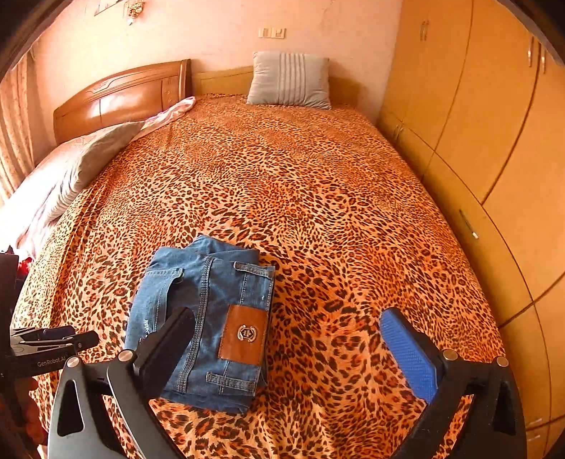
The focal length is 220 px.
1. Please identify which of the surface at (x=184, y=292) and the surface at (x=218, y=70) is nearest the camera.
surface at (x=184, y=292)
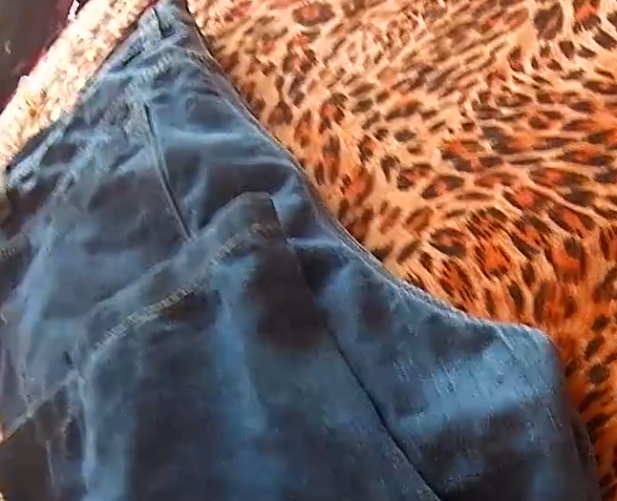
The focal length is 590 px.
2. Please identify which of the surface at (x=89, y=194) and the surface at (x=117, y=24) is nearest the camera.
surface at (x=89, y=194)
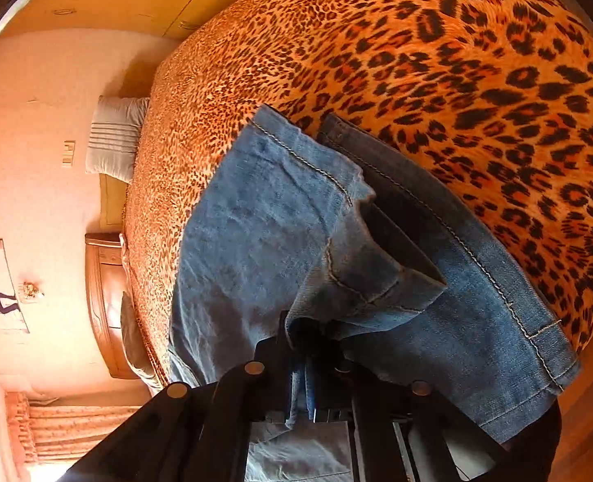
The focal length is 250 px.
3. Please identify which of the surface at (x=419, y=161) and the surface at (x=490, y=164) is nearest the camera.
surface at (x=490, y=164)
